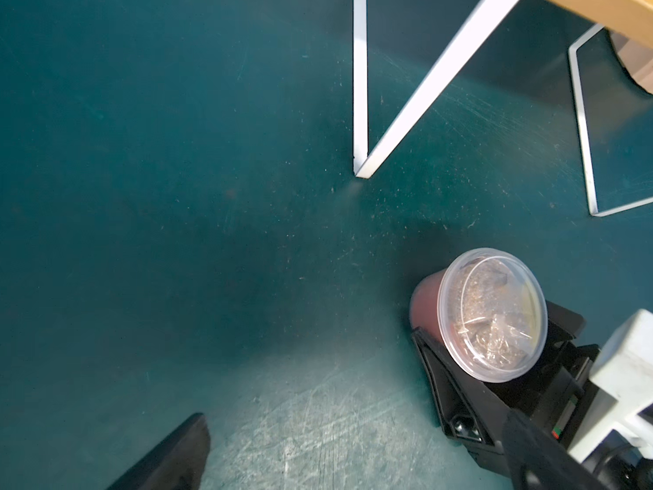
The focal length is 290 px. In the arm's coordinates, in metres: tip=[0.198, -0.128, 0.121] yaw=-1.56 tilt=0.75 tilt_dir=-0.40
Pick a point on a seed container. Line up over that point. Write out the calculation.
Seed container: at (492, 315)
Spot straight below the gripper: (298, 361)
Gap right in the image ≈ 0.109 m
Gap up in the image ≈ 0.028 m
Image right, in the arm's axes = (cos(yaw), sin(yaw)) = (cos(-1.56), sin(-1.56)) = (0.011, -1.000)
Image up, in the arm's axes = (-sin(yaw), cos(yaw)) = (1.000, 0.011)
Move = gap right * image right + gap up * image up = 0.109 * (0.011, -1.000) + 0.028 * (1.000, 0.011) = (0.029, -0.109) m
Goal = tip + move = (0.198, -0.128) + (0.029, -0.109) = (0.227, -0.237) m
Length of the move = sqrt(0.029^2 + (-0.109)^2) = 0.113 m
Lined up already (within 0.02 m)? 0.113 >= 0.02, so no
